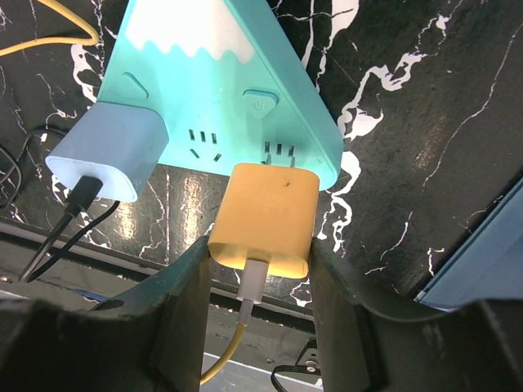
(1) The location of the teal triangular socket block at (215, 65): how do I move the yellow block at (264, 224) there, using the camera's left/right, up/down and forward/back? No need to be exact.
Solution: 0.02 m to the left / 0.07 m up / 0.01 m forward.
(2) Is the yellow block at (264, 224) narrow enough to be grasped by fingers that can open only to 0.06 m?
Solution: Yes.
